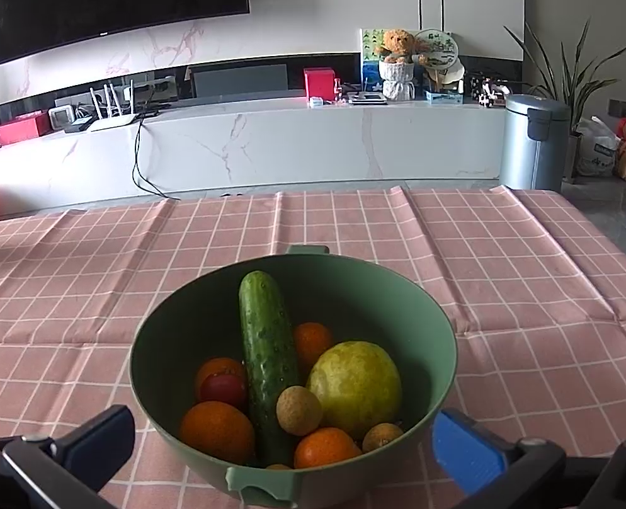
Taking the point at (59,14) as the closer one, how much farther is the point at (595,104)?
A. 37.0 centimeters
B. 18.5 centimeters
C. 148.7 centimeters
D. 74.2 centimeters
A
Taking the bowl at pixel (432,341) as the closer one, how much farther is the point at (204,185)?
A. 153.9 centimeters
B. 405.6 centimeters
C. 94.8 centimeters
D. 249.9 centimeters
A
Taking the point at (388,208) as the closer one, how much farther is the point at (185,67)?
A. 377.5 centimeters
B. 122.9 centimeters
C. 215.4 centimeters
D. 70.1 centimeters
B
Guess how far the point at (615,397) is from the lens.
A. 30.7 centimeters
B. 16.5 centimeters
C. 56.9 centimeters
A
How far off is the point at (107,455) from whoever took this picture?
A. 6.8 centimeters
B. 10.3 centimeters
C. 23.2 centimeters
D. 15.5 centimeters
B
